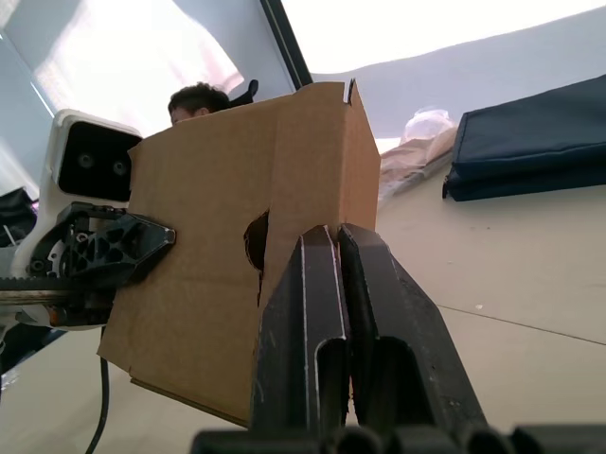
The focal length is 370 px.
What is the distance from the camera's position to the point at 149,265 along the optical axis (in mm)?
147

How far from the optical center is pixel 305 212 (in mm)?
104

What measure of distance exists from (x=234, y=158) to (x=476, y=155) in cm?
38.6

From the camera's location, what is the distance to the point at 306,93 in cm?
11.2

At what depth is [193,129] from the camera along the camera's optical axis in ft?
0.489

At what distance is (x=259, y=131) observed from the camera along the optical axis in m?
0.124

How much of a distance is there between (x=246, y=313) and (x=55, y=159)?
0.485 ft

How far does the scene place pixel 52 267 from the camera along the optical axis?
0.187 meters

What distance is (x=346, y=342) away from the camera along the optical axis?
6.2 cm

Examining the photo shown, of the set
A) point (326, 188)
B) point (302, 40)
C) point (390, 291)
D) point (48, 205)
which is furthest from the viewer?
point (302, 40)

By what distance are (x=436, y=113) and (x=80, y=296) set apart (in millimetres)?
639

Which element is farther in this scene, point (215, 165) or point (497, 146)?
point (497, 146)

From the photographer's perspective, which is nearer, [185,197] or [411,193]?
[185,197]

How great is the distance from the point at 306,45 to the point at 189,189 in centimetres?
88.0

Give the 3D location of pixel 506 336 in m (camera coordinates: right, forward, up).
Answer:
(0.149, 0.268, -0.081)

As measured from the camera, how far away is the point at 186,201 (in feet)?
0.468

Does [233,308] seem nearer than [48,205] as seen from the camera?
Yes

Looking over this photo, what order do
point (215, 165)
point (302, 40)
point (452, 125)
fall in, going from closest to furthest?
1. point (215, 165)
2. point (452, 125)
3. point (302, 40)

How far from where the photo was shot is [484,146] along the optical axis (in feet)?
1.461

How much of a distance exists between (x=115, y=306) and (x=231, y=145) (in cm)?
9.0

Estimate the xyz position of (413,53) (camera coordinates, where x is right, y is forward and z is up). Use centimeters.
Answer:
(22.1, 73.0, 34.2)

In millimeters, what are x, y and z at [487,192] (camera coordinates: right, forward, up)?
(217, 432, 39)

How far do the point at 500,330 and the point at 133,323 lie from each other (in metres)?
0.253
